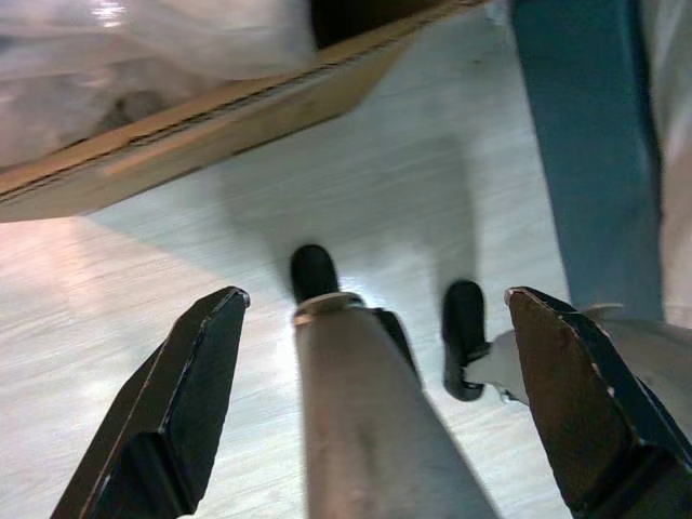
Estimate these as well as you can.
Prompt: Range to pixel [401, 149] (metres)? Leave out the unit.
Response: 0.651

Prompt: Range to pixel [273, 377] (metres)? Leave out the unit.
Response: 0.642

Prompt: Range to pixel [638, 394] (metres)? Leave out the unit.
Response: 0.072

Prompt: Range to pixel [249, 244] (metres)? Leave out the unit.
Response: 0.624

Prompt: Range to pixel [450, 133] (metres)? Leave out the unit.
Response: 0.666

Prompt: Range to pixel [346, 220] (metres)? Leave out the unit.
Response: 0.643

